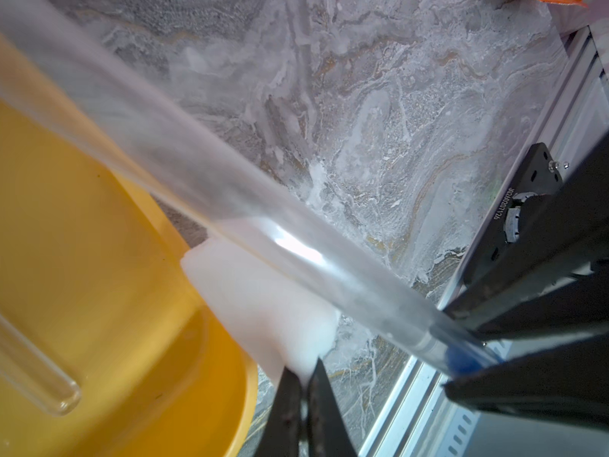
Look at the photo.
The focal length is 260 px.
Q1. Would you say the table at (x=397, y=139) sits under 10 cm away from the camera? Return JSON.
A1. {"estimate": false}

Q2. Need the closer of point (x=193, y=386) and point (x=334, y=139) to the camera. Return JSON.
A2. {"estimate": "point (x=193, y=386)"}

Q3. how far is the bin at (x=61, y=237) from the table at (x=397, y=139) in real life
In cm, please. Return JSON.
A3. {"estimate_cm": 24.4}

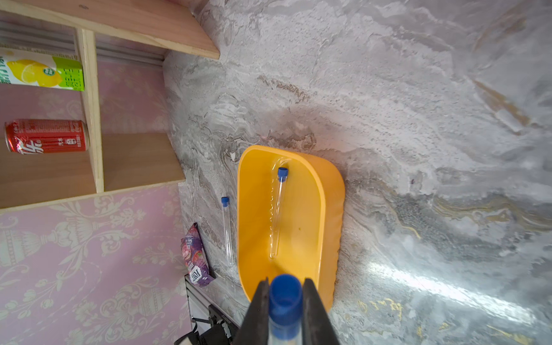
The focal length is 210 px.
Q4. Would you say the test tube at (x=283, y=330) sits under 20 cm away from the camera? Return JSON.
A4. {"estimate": true}

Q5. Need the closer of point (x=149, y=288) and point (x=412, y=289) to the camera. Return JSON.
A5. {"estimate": "point (x=412, y=289)"}

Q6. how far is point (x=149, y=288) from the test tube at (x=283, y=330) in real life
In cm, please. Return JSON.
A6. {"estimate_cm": 85.4}

